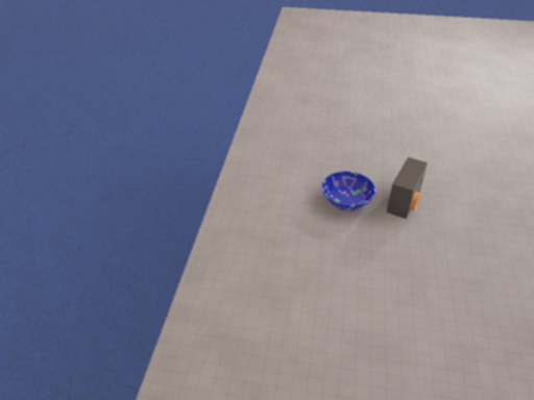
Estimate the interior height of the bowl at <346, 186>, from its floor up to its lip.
0.02 m
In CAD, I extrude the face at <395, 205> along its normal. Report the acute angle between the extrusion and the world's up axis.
90°
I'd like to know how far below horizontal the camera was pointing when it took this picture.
41°
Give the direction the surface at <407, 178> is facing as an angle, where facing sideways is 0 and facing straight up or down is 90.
90°
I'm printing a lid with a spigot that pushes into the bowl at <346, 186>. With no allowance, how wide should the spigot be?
0.08 m
